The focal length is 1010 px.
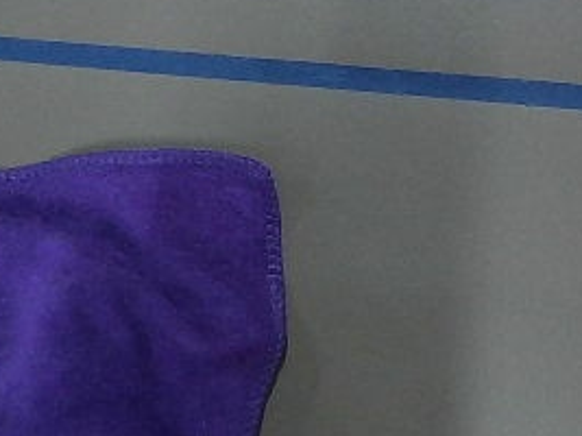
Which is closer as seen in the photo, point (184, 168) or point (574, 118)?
point (574, 118)

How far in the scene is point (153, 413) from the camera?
1.268 feet

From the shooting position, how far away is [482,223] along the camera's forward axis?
39.2 centimetres

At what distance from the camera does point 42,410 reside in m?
0.36

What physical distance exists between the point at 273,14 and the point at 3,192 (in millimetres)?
133

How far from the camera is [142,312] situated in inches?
15.45

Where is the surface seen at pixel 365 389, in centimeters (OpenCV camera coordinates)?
(2.9, 6.7, 40.3)

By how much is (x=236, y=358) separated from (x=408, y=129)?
0.11 meters

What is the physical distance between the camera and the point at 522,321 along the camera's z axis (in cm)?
38.8

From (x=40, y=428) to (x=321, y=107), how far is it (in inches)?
6.13

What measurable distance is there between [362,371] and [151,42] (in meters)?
0.16

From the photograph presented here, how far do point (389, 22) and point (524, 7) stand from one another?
0.179ft

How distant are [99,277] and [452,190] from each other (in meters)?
0.14

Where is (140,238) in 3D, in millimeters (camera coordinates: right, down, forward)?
(-58, 8, 409)

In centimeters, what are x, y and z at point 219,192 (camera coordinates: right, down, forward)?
(-2.8, -1.0, 41.1)

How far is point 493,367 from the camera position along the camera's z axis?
1.283ft

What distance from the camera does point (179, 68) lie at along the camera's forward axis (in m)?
0.42

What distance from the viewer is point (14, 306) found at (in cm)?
40.4

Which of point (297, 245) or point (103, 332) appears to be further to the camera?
point (297, 245)

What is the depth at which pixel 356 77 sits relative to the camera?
404mm
